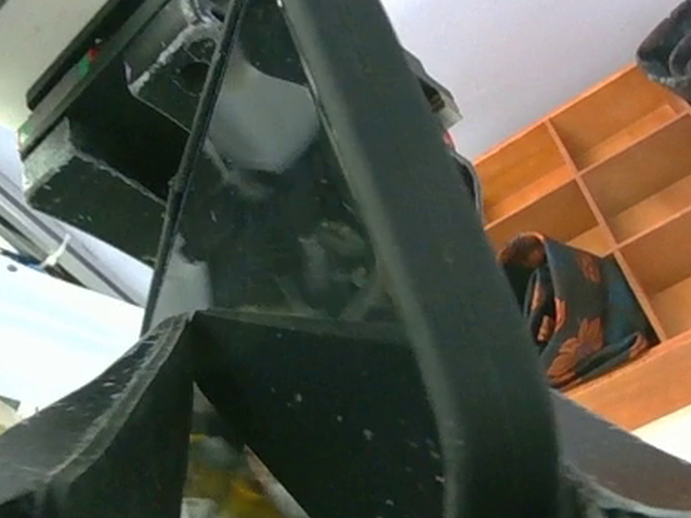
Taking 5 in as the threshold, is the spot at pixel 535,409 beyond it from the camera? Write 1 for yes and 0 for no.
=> 0
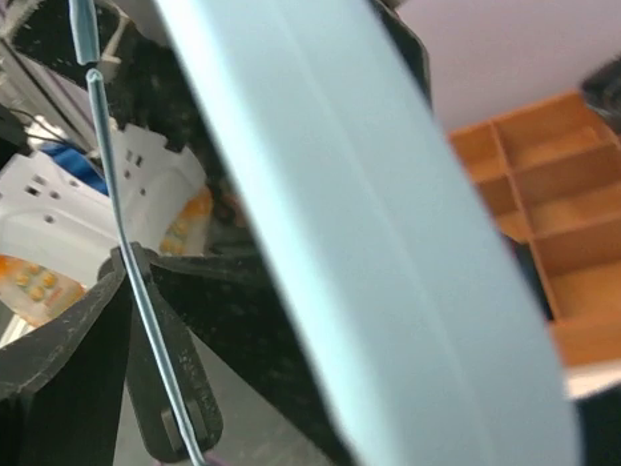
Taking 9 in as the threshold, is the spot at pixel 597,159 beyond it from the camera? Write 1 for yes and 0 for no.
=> 1
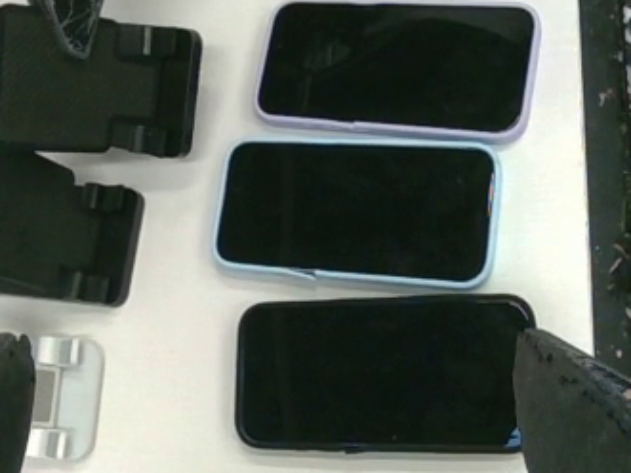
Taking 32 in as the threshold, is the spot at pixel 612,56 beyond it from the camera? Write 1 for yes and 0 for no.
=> 0
